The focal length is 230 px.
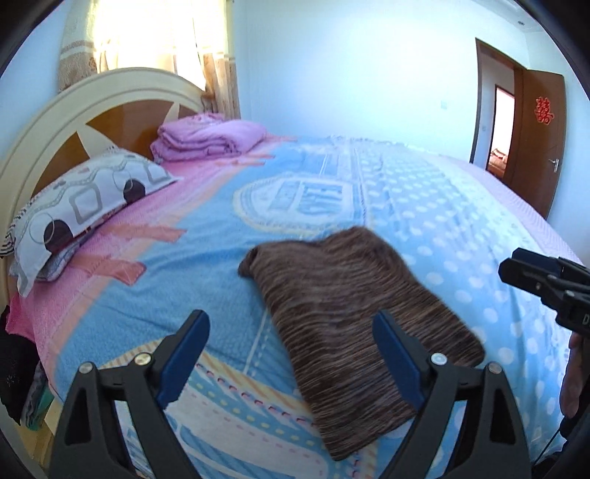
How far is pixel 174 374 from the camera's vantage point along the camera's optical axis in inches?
2.60

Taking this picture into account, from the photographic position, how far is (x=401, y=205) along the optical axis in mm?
493

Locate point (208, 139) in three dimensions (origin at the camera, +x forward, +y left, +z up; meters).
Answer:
(0.861, 0.351, 0.488)

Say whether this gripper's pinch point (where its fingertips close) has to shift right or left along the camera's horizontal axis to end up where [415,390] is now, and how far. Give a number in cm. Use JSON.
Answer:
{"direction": "right", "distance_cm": 4.5}

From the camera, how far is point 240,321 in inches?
9.45

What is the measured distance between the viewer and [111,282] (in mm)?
273

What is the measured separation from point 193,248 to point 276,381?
25.3 cm

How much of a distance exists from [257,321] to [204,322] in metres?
0.15

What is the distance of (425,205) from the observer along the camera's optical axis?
50.2 centimetres

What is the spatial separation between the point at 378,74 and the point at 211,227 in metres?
2.28

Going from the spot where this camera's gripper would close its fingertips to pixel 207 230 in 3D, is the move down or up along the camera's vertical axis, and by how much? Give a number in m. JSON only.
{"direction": "up", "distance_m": 0.072}

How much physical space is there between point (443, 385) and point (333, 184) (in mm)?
578

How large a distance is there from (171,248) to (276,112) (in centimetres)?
219.5

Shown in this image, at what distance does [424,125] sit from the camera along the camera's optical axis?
172.7 centimetres

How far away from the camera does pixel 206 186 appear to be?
1.927 feet

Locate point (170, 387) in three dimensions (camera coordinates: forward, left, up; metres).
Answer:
(0.061, 0.042, -0.048)

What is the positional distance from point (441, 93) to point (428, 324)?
8.312 ft

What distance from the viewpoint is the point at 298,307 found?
0.20 m

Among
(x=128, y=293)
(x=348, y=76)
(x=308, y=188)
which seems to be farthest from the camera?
(x=348, y=76)

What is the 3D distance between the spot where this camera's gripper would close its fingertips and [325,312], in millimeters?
80

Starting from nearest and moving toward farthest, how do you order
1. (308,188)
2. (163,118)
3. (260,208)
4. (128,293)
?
(128,293)
(260,208)
(308,188)
(163,118)

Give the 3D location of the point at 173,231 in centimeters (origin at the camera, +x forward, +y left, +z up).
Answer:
(39.2, 21.9, 3.6)

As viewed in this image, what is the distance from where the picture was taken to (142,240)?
36.9 cm

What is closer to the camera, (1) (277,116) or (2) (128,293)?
(2) (128,293)

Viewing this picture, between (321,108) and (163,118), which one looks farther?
(321,108)

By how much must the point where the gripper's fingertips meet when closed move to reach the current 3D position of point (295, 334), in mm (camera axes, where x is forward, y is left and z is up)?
(53, -6, -36)

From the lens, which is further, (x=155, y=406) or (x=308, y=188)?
(x=308, y=188)
